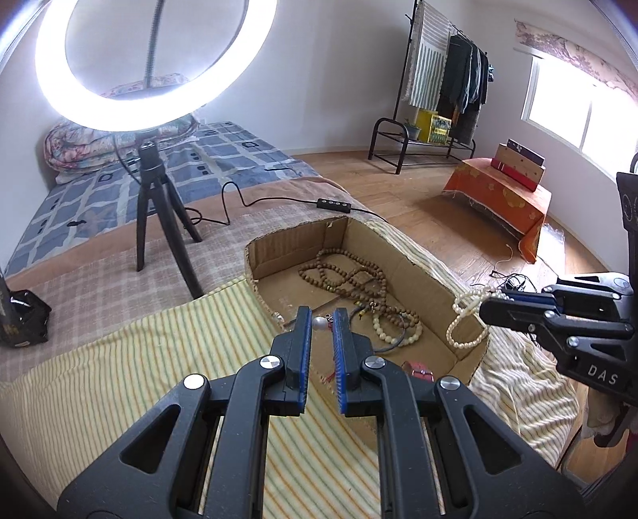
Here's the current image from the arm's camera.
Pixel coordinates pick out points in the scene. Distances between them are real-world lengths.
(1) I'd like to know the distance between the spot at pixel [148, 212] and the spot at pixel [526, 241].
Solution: Approximately 174.8 cm
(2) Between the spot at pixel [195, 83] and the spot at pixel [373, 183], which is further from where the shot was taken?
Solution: The spot at pixel [373, 183]
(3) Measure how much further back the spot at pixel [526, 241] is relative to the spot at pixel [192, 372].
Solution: Approximately 88.2 cm
